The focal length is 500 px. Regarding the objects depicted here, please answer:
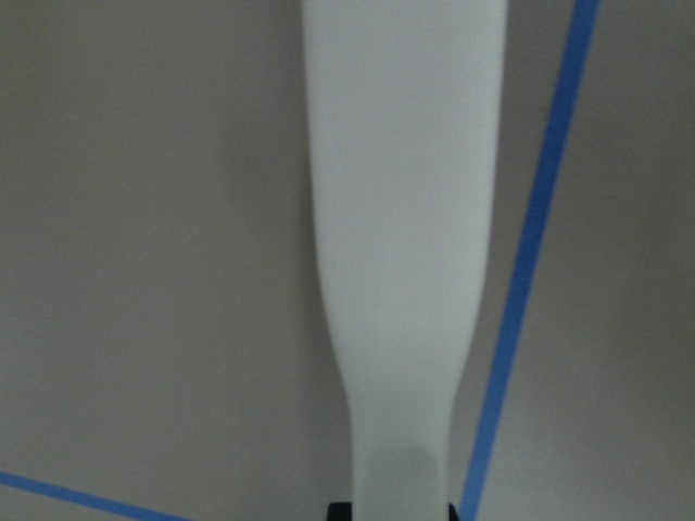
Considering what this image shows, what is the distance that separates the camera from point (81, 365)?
30.4 cm

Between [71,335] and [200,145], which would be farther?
[71,335]

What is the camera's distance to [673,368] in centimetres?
24.1

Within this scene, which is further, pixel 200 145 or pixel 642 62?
pixel 200 145

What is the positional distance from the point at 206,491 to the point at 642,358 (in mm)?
256

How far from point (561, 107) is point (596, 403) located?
0.15 metres

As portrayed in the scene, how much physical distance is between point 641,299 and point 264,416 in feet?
0.68

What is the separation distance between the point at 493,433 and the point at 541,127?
0.16 metres

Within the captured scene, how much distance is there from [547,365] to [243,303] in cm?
16.2

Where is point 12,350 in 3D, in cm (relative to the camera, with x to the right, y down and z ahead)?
(-21.0, 5.7, 31.2)

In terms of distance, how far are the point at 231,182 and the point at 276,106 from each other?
45 millimetres

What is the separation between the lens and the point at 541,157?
0.757 ft

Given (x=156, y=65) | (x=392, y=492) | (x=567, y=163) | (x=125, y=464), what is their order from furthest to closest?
(x=125, y=464) > (x=156, y=65) > (x=567, y=163) > (x=392, y=492)

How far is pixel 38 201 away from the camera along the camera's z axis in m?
0.28

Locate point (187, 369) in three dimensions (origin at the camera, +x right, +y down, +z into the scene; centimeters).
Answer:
(-9.3, 6.4, 29.1)

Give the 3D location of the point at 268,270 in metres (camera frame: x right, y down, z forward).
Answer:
(-0.043, 0.006, 0.268)

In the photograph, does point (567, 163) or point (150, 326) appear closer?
point (567, 163)

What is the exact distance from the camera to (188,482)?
12.17 inches

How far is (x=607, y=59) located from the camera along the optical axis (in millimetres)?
217

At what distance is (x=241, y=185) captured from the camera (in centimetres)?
26.0

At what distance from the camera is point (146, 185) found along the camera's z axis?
27.0 cm

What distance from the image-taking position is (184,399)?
0.970ft

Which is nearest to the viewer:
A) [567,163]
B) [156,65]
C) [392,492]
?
[392,492]
